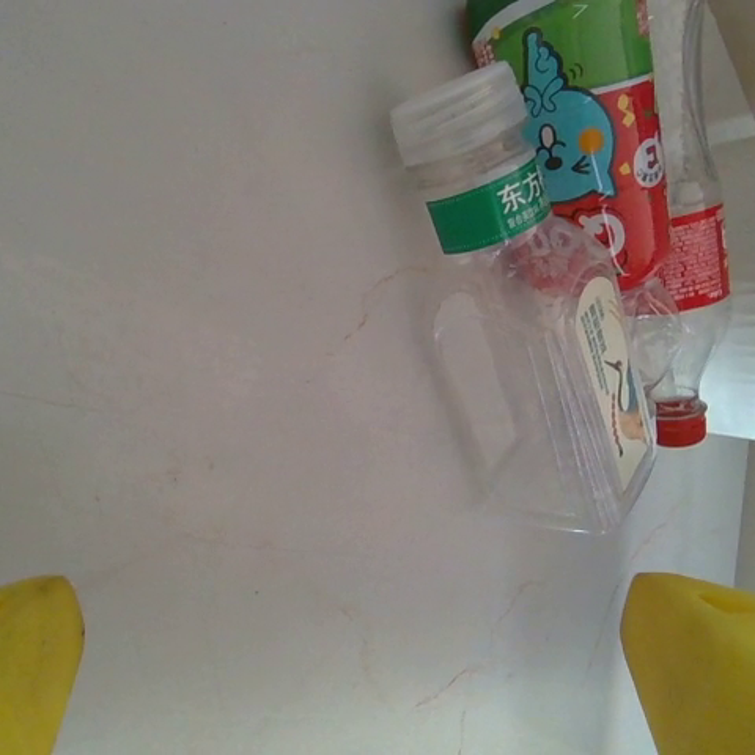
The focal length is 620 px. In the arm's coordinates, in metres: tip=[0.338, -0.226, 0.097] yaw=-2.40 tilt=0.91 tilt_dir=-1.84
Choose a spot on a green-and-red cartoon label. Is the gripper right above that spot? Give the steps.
Green-and-red cartoon label: at (579, 55)
Spot straight below the gripper: (108, 521)
Offset right in the picture ≈ 0.142 m
Offset up in the picture ≈ 0.141 m
Picture right, in the arm's axes = (cos(yaw), sin(yaw)) = (cos(-2.40), sin(-2.40)) = (-0.737, -0.675)
Picture up, in the arm's axes = (-sin(yaw), cos(yaw)) = (0.675, -0.737)
Move = offset right × picture right + offset up × picture up = 0.142 × (-0.737, -0.675) + 0.141 × (0.675, -0.737) = (-0.009, -0.200) m
Goal = tip + move = (0.338, -0.226) + (-0.009, -0.200) = (0.329, -0.426) m
Length of the move = √((-0.009)² + (-0.200)²) = 0.200 m
Lined up (within 0.02 m)? 0.200 ≥ 0.02, so no
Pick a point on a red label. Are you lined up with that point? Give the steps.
Red label: at (694, 276)
Spot straight below the gripper: (108, 521)
Offset right in the picture ≈ 0.258 m
Offset up in the picture ≈ 0.077 m
Picture right, in the arm's axes = (cos(yaw), sin(yaw)) = (cos(-2.40), sin(-2.40)) = (-0.737, -0.675)
Picture up, in the arm's axes = (-sin(yaw), cos(yaw)) = (0.675, -0.737)
Move = offset right × picture right + offset up × picture up = 0.258 × (-0.737, -0.675) + 0.077 × (0.675, -0.737) = (-0.138, -0.231) m
Goal = tip + move = (0.338, -0.226) + (-0.138, -0.231) = (0.200, -0.457) m
Length of the move = √((-0.138)² + (-0.231)²) = 0.269 m
Lined up (within 0.02 m)? 0.269 ≥ 0.02, so no
